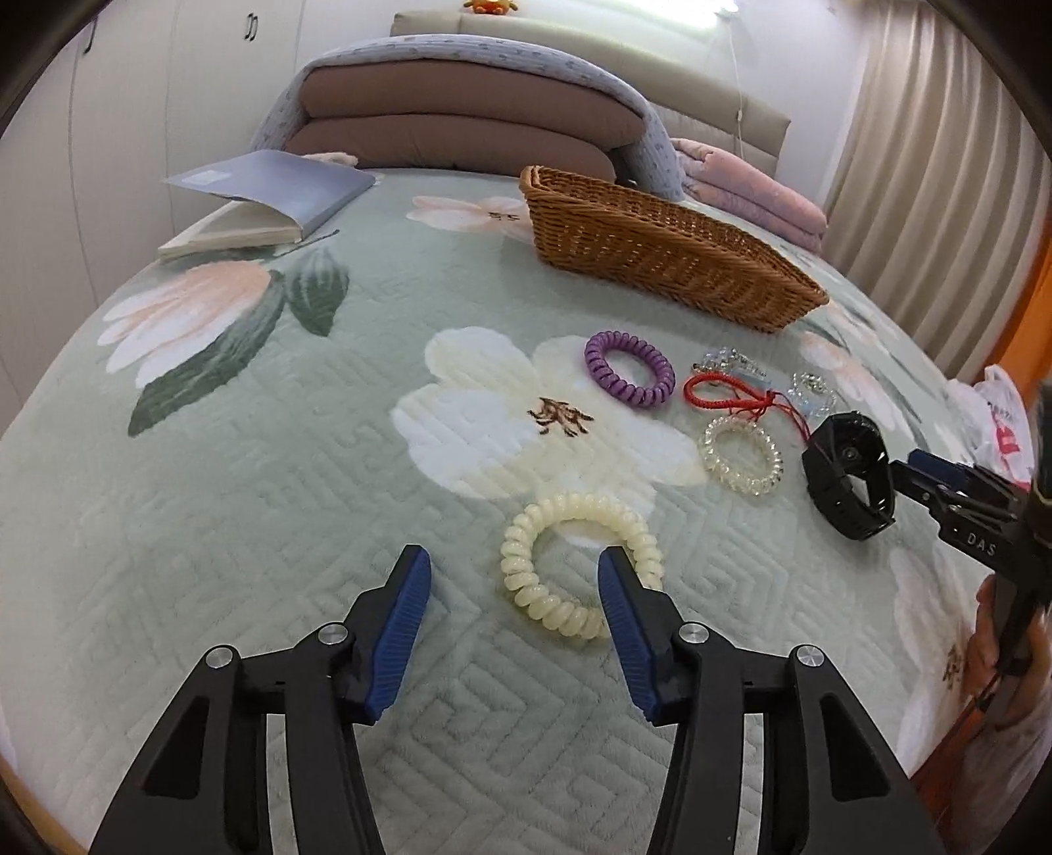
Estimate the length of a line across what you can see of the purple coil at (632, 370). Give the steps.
Physical span ≈ 5.3 cm
Edge pixels: (588, 341), (670, 395)
Apparent span = sqrt((670 - 588)^2 + (395 - 341)^2) = 98 px
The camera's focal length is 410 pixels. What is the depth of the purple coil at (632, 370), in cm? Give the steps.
Distance from the camera = focal length * physical span / apparent span = 410 * 5.3 / 98 = 22.2 cm
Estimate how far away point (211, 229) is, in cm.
27.7
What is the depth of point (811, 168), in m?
1.422
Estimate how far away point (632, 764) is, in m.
0.091
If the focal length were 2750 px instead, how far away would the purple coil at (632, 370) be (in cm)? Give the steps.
Distance from the camera = focal length * physical span / apparent span = 2750 * 5.3 / 98 = 148.7 cm
